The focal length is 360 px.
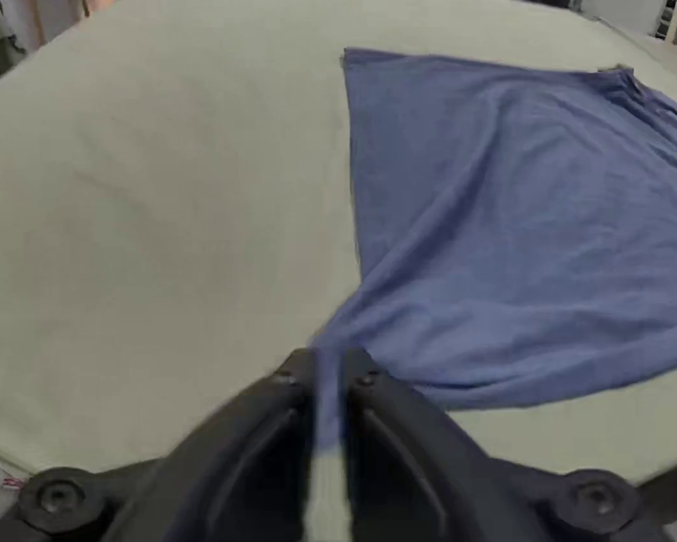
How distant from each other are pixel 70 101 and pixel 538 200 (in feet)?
2.029

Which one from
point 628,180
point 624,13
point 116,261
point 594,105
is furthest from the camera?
point 624,13

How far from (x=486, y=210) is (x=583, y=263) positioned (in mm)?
93

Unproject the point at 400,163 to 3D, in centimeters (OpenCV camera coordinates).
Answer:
(5.7, -9.6, 31.8)

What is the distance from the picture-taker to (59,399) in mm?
187

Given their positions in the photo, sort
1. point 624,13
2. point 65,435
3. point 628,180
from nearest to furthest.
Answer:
point 65,435, point 628,180, point 624,13

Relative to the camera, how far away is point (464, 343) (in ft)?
0.711

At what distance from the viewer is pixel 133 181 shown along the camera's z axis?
301mm

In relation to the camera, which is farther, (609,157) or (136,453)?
(609,157)

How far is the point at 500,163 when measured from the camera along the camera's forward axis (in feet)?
1.051

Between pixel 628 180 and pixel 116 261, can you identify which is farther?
pixel 628 180

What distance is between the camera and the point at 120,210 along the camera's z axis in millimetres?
280

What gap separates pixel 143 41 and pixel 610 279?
790mm

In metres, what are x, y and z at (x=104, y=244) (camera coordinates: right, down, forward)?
(-0.190, -0.013, 0.259)

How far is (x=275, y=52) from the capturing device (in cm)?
46.7

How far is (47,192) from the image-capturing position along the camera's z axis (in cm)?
29.1

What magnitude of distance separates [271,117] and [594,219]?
0.342 meters

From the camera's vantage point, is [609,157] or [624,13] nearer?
[609,157]

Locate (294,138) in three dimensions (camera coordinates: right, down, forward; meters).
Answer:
(-0.043, -0.128, 0.339)

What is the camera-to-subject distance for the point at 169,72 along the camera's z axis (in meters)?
0.439

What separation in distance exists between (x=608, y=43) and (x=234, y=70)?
92.5cm

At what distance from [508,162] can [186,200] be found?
0.991ft

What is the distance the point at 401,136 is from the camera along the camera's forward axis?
341mm
